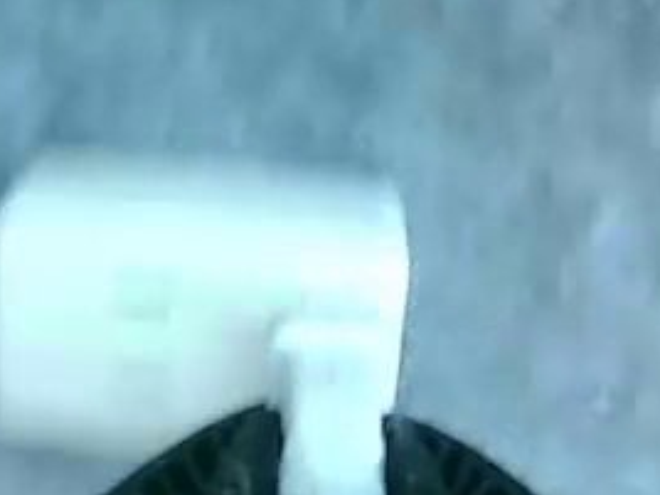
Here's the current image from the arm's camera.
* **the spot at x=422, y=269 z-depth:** 0.124 m
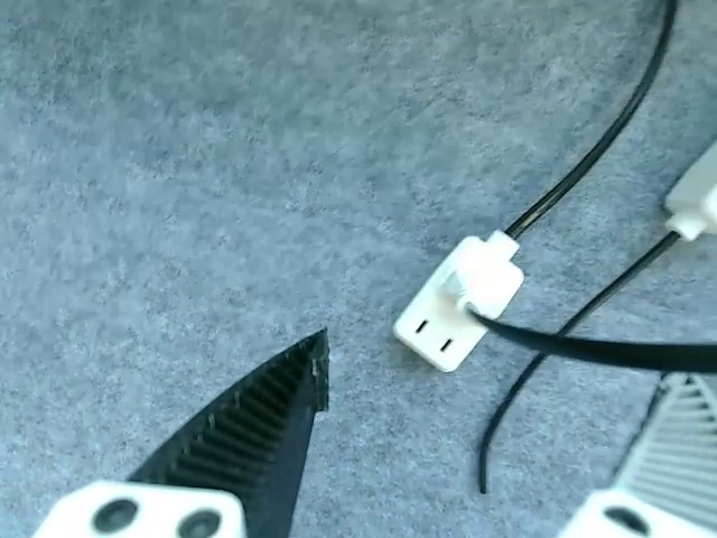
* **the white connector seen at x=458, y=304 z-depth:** 0.190 m
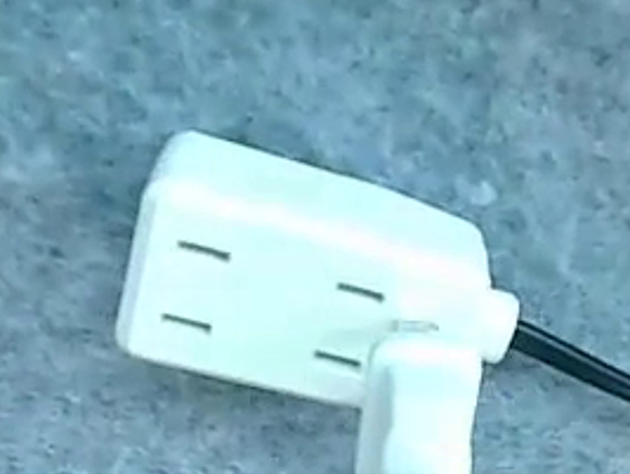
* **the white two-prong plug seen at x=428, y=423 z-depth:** 0.135 m
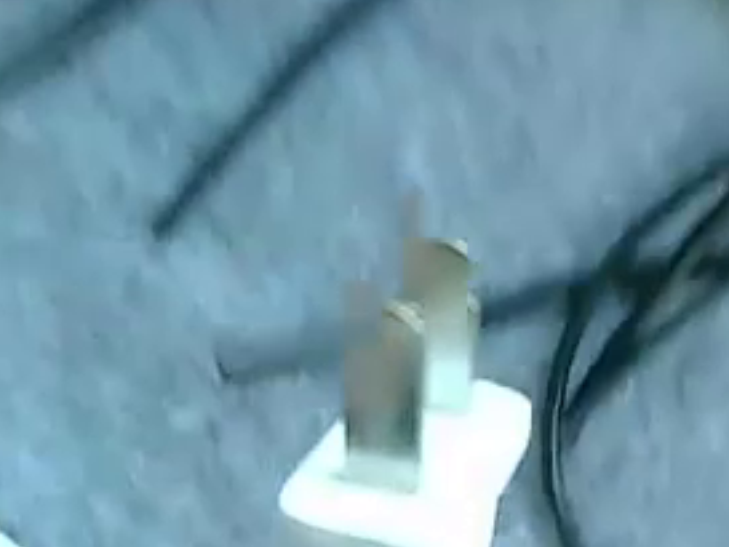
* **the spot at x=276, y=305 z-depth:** 0.231 m
